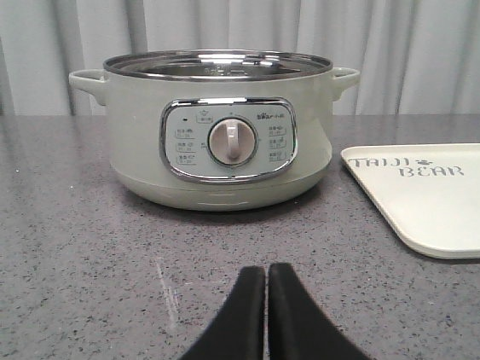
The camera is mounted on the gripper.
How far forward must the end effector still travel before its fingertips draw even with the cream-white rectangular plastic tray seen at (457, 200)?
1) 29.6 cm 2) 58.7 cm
1
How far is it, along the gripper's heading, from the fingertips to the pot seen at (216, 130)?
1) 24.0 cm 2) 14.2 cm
1
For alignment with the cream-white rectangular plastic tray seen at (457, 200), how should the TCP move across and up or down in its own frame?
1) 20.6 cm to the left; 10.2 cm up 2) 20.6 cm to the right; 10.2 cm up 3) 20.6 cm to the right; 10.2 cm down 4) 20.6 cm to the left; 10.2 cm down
3
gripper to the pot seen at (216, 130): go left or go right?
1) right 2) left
2
